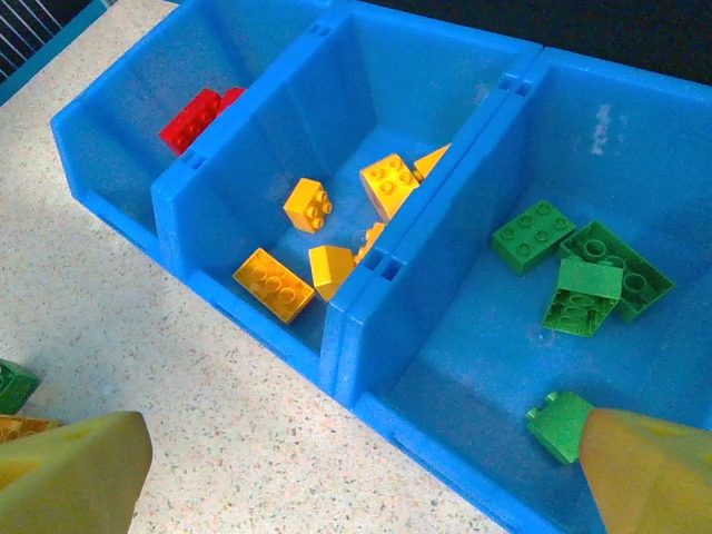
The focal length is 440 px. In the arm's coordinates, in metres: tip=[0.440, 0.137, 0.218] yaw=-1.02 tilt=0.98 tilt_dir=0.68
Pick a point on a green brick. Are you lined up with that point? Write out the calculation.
Green brick: at (594, 244)
Where the gripper would land, going straight down: (428, 484)
Offset right in the picture ~ 0.124 m
Offset up in the picture ~ 0.140 m
Picture right, in the arm's axes = (cos(yaw), sin(yaw)) = (cos(-1.02), sin(-1.02)) = (0.523, -0.852)
Picture up, in the arm's axes = (-sin(yaw), cos(yaw)) = (0.852, 0.523)
Move = offset right * picture right + offset up * picture up = 0.124 * (0.523, -0.852) + 0.140 * (0.852, 0.523) = (0.184, -0.032) m
New position = tip + move = (0.440, 0.137) + (0.184, -0.032) = (0.624, 0.105) m
Distance to move = sqrt(0.184**2 + (-0.032)**2) = 0.187 m
Lined up (within 0.02 m)? 0.187 >= 0.02, so no
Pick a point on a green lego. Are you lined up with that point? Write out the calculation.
Green lego: at (530, 236)
Where the gripper would land, going straight down: (428, 484)
Offset right in the picture ~ 0.085 m
Offset up in the picture ~ 0.153 m
Picture right, in the arm's axes = (cos(yaw), sin(yaw)) = (cos(-1.02), sin(-1.02)) = (0.523, -0.852)
Picture up, in the arm's axes = (-sin(yaw), cos(yaw)) = (0.852, 0.523)
Move = offset right * picture right + offset up * picture up = 0.085 * (0.523, -0.852) + 0.153 * (0.852, 0.523) = (0.175, 0.008) m
New position = tip + move = (0.440, 0.137) + (0.175, 0.008) = (0.615, 0.145) m
Distance to move = sqrt(0.175**2 + 0.008**2) = 0.175 m
Lined up (within 0.02 m)? 0.175 >= 0.02, so no
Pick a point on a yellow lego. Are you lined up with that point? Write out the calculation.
Yellow lego: at (273, 284)
Where the gripper would land, going straight down: (428, 484)
Offset right in the picture ~ -0.103 m
Offset up in the picture ~ 0.137 m
Picture right, in the arm's axes = (cos(yaw), sin(yaw)) = (cos(-1.02), sin(-1.02)) = (0.523, -0.852)
Picture up, in the arm's axes = (-sin(yaw), cos(yaw)) = (0.852, 0.523)
Move = offset right * picture right + offset up * picture up = -0.103 * (0.523, -0.852) + 0.137 * (0.852, 0.523) = (0.063, 0.159) m
New position = tip + move = (0.440, 0.137) + (0.063, 0.159) = (0.503, 0.296) m
Distance to move = sqrt(0.063**2 + 0.159**2) = 0.171 m
Lined up (within 0.02 m)? 0.171 >= 0.02, so no
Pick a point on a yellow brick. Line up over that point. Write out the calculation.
Yellow brick: at (389, 180)
Where the gripper would land, going straight down: (428, 484)
Offset right in the picture ~ -0.009 m
Offset up in the picture ~ 0.205 m
Picture right, in the arm's axes = (cos(yaw), sin(yaw)) = (cos(-1.02), sin(-1.02)) = (0.523, -0.852)
Picture up, in the arm's axes = (-sin(yaw), cos(yaw)) = (0.852, 0.523)
Move = offset right * picture right + offset up * picture up = -0.009 * (0.523, -0.852) + 0.205 * (0.852, 0.523) = (0.170, 0.115) m
New position = tip + move = (0.440, 0.137) + (0.170, 0.115) = (0.610, 0.252) m
Distance to move = sqrt(0.170**2 + 0.115**2) = 0.205 m
Lined up before the move (within 0.02 m)? 0.205 >= 0.02, so no
